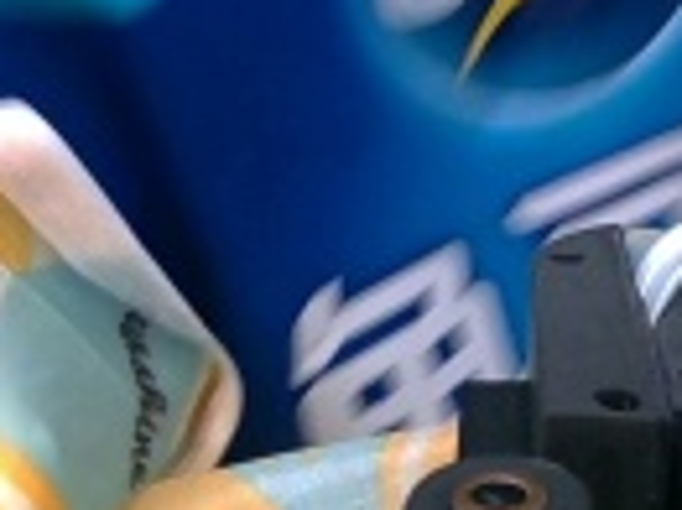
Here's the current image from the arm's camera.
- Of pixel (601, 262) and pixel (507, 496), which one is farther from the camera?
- pixel (601, 262)
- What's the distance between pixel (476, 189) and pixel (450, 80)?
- about 1.5 cm
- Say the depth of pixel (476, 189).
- about 14.9 cm
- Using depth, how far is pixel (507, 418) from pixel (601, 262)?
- about 2.4 cm
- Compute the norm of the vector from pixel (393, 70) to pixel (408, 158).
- about 1.1 cm
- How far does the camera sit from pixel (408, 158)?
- about 14.3 cm
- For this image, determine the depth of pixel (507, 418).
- about 9.3 cm
